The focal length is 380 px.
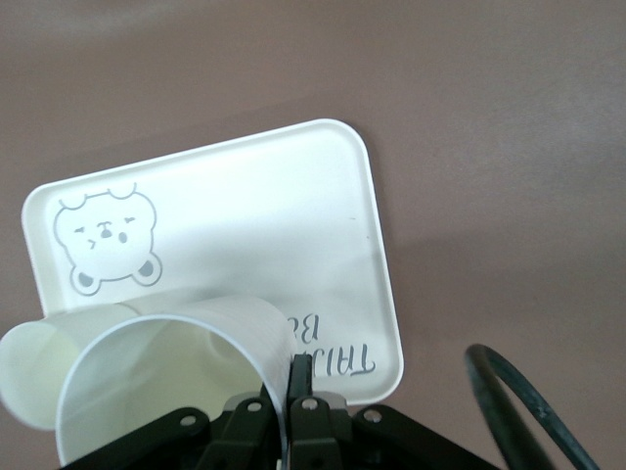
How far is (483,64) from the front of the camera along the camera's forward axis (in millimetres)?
269

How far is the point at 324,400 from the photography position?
12.0cm

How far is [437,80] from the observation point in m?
0.275

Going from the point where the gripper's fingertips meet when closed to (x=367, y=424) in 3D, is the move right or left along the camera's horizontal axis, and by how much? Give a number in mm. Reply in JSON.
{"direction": "right", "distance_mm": 25}

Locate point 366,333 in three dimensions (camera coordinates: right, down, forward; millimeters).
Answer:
(40, 76, 299)

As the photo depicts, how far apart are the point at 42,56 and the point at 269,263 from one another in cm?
27.2

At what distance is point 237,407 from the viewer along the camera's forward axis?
0.388 feet

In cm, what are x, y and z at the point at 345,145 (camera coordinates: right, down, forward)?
(2.3, -6.9, 28.6)

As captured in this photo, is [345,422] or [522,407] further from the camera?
[522,407]

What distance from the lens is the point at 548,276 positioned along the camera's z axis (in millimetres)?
274

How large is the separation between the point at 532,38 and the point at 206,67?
0.243m

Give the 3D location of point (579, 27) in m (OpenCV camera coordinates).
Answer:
(0.180, -0.142, 0.256)

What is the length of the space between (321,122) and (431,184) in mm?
94

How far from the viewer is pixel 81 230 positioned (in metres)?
0.336

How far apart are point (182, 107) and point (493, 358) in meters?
0.294

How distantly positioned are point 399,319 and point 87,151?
303mm

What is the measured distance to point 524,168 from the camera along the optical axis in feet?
0.888

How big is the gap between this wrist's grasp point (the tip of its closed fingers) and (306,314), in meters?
0.143

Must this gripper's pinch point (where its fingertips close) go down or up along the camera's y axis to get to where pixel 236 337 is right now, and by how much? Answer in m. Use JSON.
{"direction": "up", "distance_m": 0.027}

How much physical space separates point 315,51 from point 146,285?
0.241m

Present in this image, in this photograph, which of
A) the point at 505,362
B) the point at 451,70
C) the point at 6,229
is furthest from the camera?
the point at 6,229

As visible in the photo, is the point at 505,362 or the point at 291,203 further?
the point at 291,203

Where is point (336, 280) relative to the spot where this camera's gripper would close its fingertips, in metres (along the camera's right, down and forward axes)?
(0.028, -0.025, 0.136)

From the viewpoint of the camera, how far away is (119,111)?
1.054ft

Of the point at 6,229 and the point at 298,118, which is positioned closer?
the point at 298,118

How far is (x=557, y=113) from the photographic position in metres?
0.264

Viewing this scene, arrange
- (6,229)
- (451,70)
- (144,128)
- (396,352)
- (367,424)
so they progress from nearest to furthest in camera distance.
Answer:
1. (367,424)
2. (451,70)
3. (396,352)
4. (144,128)
5. (6,229)
